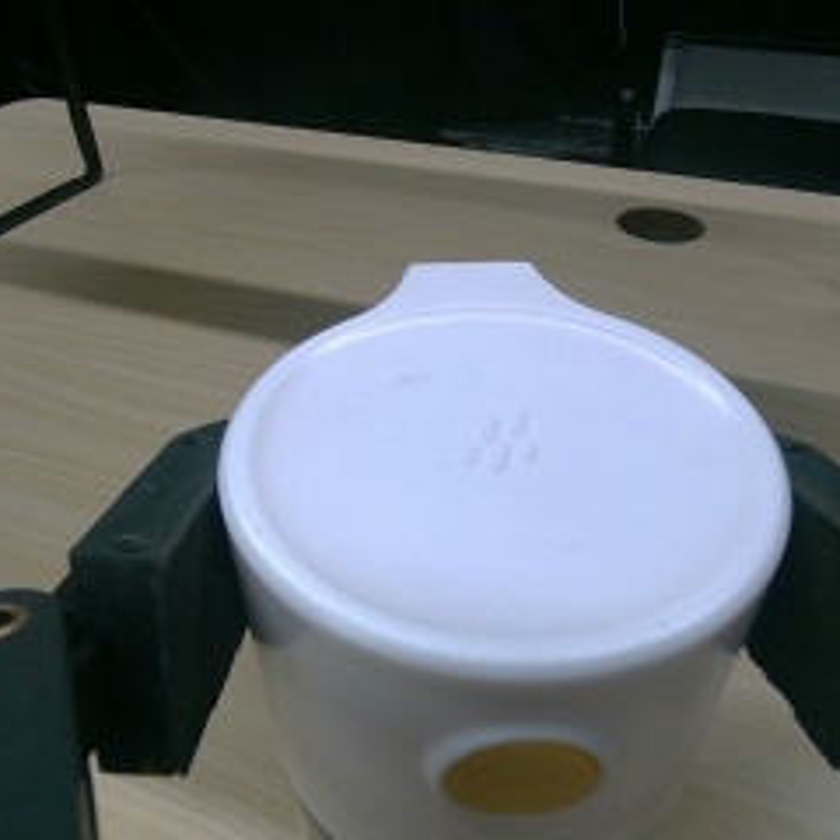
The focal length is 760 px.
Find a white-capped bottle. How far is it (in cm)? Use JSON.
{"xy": [505, 579], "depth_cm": 6.6}
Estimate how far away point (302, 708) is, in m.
0.076
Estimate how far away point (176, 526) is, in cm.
7.2
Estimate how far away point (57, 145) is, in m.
0.551
